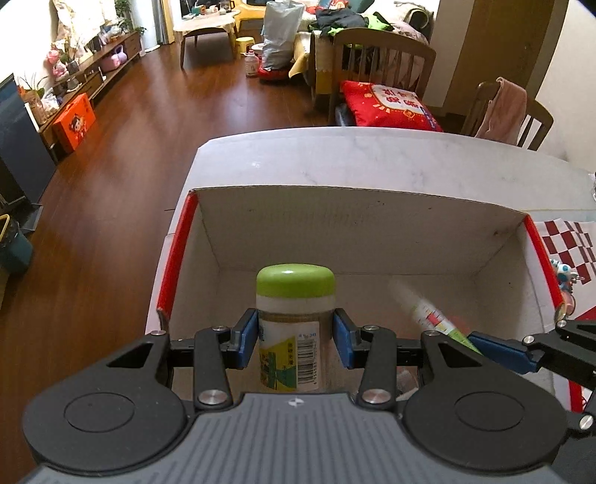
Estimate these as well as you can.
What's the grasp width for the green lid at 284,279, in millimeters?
around 18 mm

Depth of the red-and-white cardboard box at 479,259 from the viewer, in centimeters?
around 23.9 cm

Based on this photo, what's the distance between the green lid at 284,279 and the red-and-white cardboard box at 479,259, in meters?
around 0.216 m

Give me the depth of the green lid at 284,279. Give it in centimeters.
around 14.0 cm

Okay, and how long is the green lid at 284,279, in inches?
around 1.6 in

